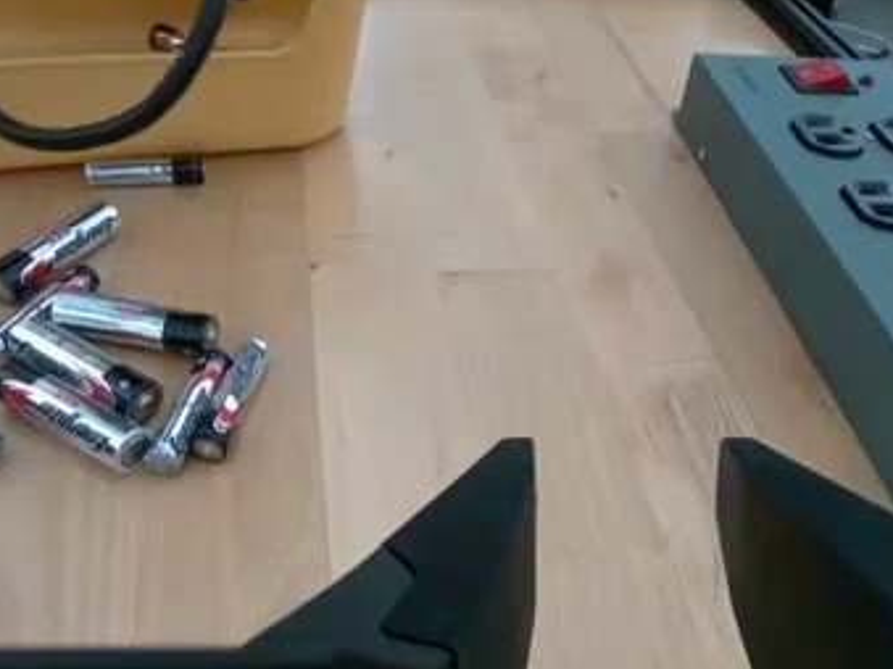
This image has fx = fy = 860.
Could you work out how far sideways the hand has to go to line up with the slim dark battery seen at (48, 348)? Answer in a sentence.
That's 15.9 centimetres left.

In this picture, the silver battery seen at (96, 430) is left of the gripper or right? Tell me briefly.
The silver battery seen at (96, 430)? left.

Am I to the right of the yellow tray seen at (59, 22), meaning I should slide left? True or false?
True.

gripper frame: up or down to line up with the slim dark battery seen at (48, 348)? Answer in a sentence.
The gripper should go down.

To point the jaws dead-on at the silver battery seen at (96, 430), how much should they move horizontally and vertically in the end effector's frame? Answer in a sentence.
Shift 13.5 centimetres left and 5.2 centimetres down.

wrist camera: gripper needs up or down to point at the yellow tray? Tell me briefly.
Looks like up.

